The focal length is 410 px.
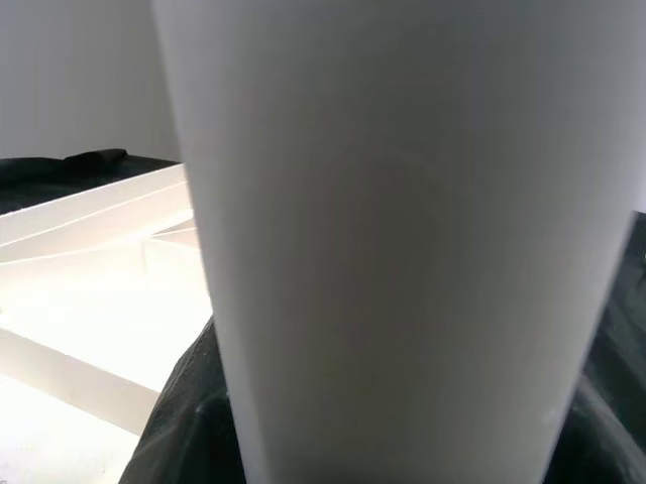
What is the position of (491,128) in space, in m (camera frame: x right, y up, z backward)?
(0.018, 0.012, -0.043)

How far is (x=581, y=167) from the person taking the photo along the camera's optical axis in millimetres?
48

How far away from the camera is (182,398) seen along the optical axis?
0.060 meters

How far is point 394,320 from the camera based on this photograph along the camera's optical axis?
0.171ft

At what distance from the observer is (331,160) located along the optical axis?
4.4 centimetres

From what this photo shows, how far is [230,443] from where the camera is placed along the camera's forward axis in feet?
0.203

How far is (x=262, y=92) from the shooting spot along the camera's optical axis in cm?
4.4

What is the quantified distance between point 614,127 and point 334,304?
0.131ft

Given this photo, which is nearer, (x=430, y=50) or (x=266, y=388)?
(x=430, y=50)

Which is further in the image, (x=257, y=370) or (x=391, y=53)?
(x=257, y=370)

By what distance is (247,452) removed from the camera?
2.60 inches

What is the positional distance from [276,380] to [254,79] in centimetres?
4.1

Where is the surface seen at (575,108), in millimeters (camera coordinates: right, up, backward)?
(28, 14, -44)

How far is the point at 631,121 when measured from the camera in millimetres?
50

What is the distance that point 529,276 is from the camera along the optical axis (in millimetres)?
51

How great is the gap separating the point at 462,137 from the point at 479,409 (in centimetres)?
4.0

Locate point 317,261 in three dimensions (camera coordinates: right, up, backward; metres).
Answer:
(-0.001, -0.003, -0.050)

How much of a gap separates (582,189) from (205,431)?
0.060 m

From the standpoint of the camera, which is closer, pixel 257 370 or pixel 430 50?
pixel 430 50
